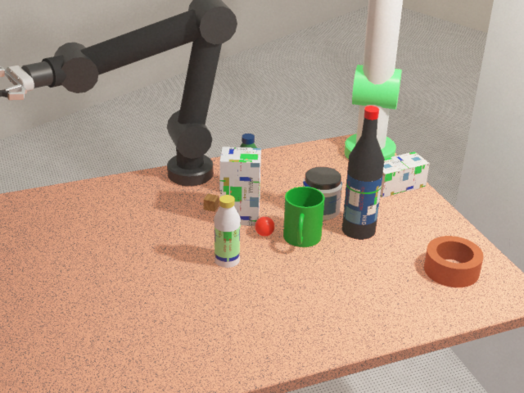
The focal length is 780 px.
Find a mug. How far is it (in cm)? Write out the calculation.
Location: (303, 219)
Opposite edges: (302, 247), (305, 187)
Span in the image = sqrt((305 - 302)^2 + (247 - 187)^2) = 60 px
Actual span: about 13.2 cm
Depth = focal length * actual span / span in the image = 780 * 13.2 / 60 = 171.6 cm
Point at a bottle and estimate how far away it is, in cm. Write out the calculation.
Location: (363, 181)
Opposite edges: (347, 170), (382, 174)
Span in the image = sqrt((382 - 347)^2 + (174 - 170)^2) = 35 px
Actual span: about 7.6 cm
Depth = focal length * actual span / span in the image = 780 * 7.6 / 35 = 169.4 cm
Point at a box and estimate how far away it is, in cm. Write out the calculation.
Location: (404, 173)
Opposite edges: (399, 156), (407, 191)
Span in the image = sqrt((407 - 399)^2 + (191 - 156)^2) = 36 px
Actual span: about 8.7 cm
Depth = focal length * actual span / span in the image = 780 * 8.7 / 36 = 188.5 cm
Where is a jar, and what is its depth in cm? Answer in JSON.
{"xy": [327, 187], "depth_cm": 172.9}
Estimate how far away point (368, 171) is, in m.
1.62
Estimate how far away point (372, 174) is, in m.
1.63
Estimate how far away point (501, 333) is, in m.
2.34
